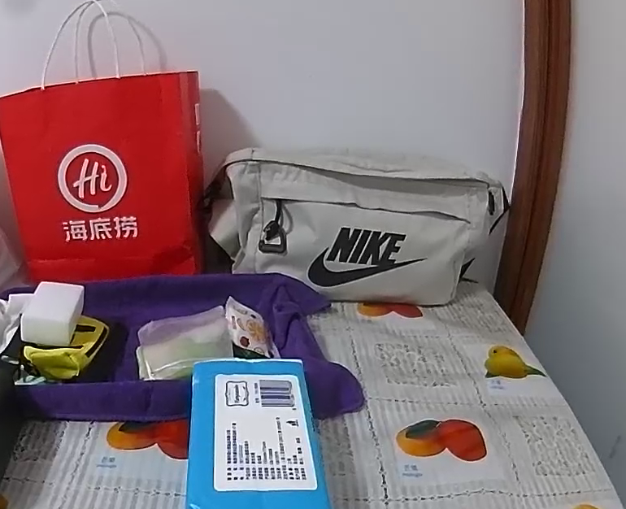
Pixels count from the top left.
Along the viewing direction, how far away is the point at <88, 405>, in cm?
37.7
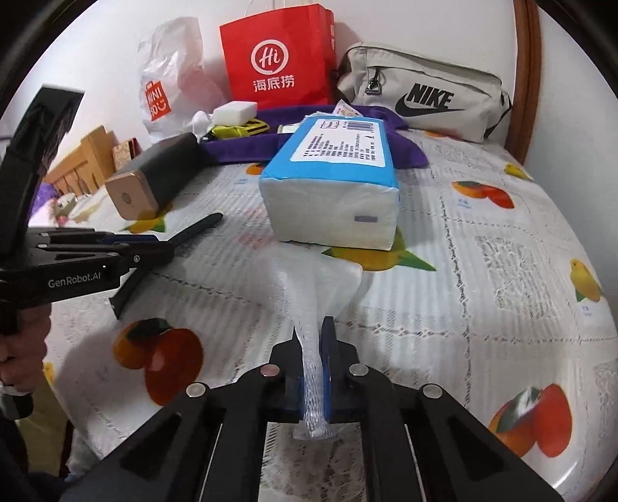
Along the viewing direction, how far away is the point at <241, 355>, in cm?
12.1
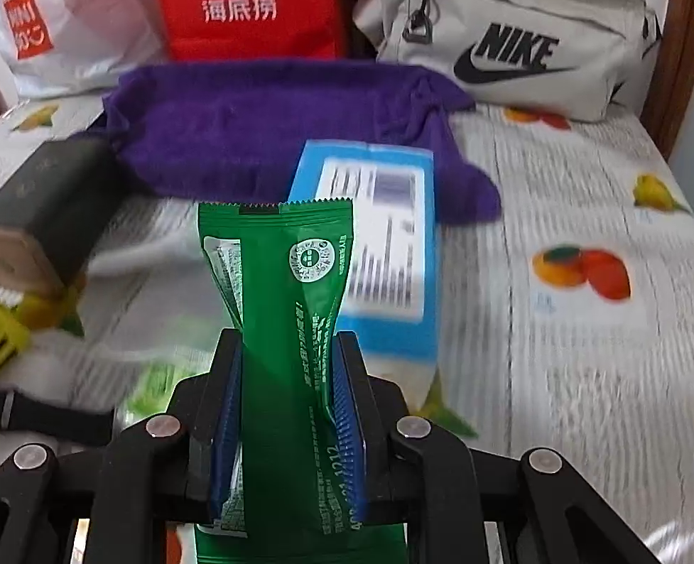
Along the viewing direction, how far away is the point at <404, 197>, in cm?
25.3
